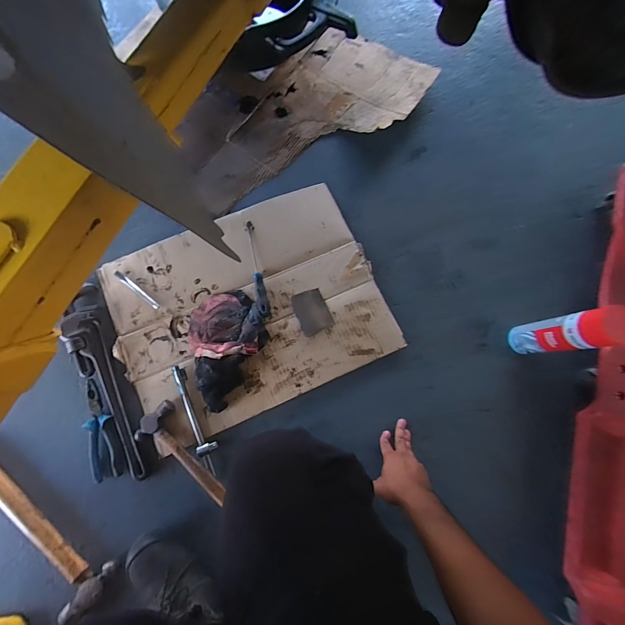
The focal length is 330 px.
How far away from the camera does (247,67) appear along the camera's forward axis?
85.9 centimetres

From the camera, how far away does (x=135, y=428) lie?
66.5cm

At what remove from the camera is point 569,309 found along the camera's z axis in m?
0.662

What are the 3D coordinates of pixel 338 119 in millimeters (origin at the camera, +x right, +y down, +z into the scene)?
(67, -496, 836)

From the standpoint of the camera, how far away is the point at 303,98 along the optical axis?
852 mm

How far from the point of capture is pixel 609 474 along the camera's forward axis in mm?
755

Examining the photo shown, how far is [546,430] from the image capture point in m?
0.712

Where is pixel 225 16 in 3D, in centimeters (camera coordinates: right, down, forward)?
(-11.4, -38.7, 42.6)

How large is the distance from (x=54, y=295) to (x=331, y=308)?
0.497 meters

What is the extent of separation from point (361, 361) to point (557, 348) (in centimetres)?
37.9

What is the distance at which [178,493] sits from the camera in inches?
25.61

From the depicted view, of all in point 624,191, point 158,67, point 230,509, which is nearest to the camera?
point 158,67

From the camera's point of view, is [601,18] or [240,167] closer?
[601,18]

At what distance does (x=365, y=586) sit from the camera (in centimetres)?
39.1

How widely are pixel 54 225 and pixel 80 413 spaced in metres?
0.517

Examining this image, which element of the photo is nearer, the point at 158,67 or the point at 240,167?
the point at 158,67

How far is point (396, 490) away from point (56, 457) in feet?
2.196

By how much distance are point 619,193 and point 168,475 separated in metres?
1.182

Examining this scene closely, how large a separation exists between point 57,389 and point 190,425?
0.946 ft

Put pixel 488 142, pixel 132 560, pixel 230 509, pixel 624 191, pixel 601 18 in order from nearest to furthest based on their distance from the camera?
pixel 601 18 → pixel 230 509 → pixel 132 560 → pixel 624 191 → pixel 488 142

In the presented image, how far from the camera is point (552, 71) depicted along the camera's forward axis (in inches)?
12.78

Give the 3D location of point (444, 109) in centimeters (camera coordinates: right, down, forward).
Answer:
(36.9, -56.6, 90.9)

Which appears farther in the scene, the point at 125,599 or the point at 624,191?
the point at 624,191
